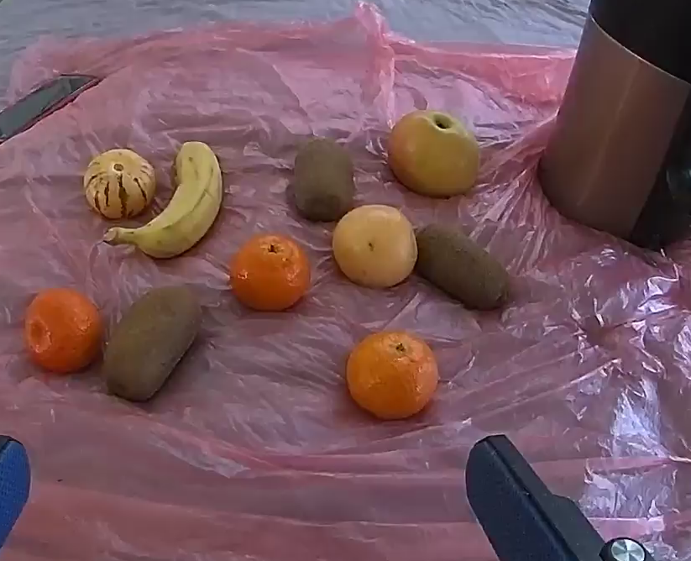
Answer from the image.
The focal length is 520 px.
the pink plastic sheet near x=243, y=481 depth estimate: 202 mm
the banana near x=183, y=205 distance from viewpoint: 321 mm
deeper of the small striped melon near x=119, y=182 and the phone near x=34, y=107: the phone
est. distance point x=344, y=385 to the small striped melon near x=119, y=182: 208 mm
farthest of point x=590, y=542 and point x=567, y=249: point x=567, y=249
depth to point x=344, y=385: 254 mm
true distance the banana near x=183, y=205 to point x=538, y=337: 234 mm
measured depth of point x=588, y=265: 321 mm
